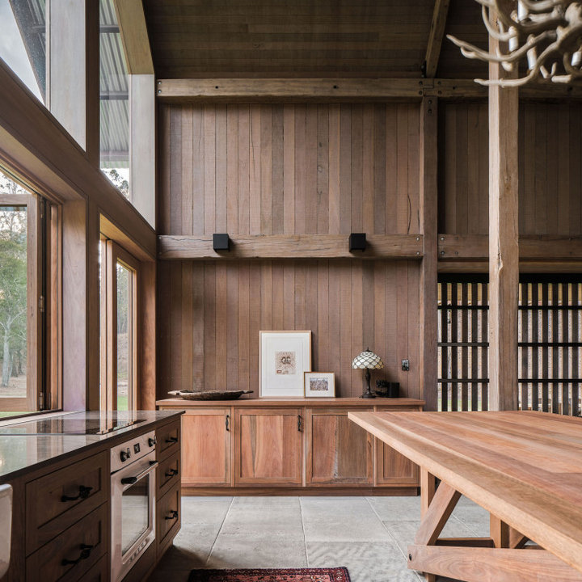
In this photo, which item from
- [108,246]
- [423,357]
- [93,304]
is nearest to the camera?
[93,304]

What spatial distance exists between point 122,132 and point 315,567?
3385 mm

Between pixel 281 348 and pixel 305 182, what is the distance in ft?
5.07

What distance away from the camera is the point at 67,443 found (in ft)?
5.48

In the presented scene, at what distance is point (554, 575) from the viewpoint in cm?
176

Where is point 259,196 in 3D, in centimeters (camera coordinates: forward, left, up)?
(448, 29, 88)

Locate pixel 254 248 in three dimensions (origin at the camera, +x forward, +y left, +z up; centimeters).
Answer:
(435, 33, 38)

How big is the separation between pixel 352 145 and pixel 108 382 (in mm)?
2934

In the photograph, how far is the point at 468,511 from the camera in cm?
367

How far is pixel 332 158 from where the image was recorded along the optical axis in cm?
450

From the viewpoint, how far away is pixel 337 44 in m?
4.35

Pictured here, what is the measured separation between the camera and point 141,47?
416 centimetres

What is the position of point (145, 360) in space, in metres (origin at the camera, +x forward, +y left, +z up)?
(4.29, 1.29, -0.62)

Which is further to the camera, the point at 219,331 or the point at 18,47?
the point at 219,331

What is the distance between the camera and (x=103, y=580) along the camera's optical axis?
5.85 feet

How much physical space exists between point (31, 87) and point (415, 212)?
10.4 ft

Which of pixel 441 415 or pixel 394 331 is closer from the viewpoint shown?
pixel 441 415

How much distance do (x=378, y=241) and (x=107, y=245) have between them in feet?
7.44

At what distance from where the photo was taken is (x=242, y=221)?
447cm

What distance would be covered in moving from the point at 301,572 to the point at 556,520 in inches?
85.2

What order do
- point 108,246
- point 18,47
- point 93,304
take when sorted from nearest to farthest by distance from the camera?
point 18,47 → point 93,304 → point 108,246

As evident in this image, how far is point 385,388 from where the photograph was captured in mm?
4309
